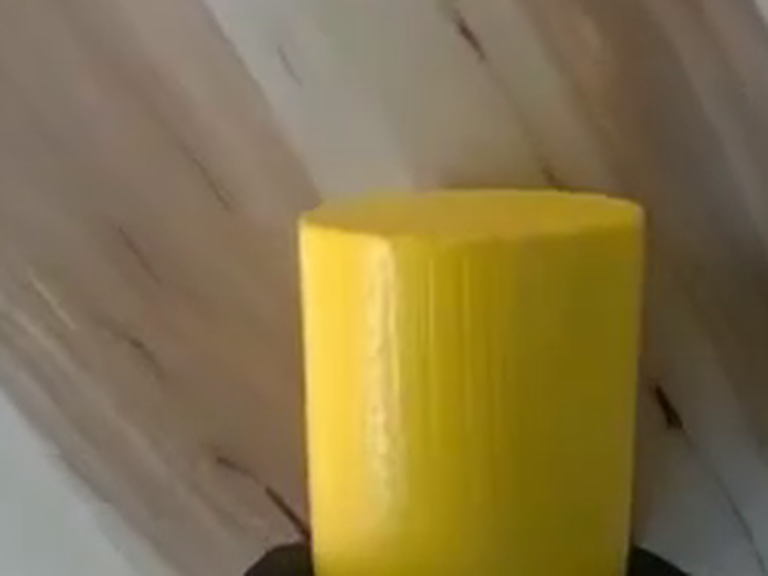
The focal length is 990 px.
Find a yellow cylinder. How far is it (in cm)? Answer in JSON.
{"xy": [467, 284], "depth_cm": 7.5}
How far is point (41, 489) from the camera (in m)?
0.113
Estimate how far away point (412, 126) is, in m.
0.096
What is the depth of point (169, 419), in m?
0.108
